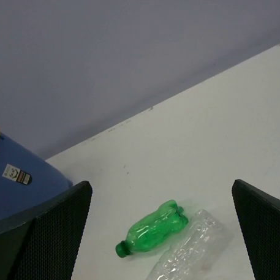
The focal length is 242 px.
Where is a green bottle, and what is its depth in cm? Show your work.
Position in the image: (152, 228)
Edges: (141, 219), (159, 245)
Size in pixels = √((159 − 141)² + (245 − 219)²) = 32 px
Physical size ≈ 6.1 cm
Depth = focal length × physical size ÷ size in pixels = 242 × 6.1 ÷ 32 = 46.1 cm
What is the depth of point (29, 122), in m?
0.795
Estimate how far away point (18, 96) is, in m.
0.715
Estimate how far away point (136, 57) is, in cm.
64.8
